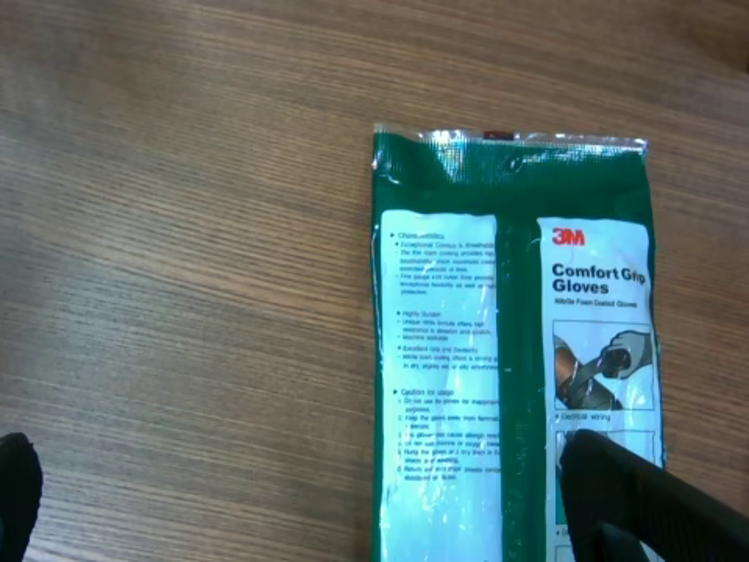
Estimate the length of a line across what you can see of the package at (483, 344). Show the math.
Physical span ≈ 12.8 cm
Endpoints: (378, 345), (656, 344)
Span in pixels = √((656 − 378)² + (345 − 344)²) = 278 px
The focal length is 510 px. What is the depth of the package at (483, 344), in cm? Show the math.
Distance from the camera = focal length × physical span ÷ span in pixels = 510 × 12.8 ÷ 278 = 23.5 cm
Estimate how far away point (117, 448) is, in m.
0.223
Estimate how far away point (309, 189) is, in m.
0.242
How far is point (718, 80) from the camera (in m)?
0.259
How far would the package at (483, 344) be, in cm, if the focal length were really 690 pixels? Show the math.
Distance from the camera = focal length × physical span ÷ span in pixels = 690 × 12.8 ÷ 278 = 31.8 cm
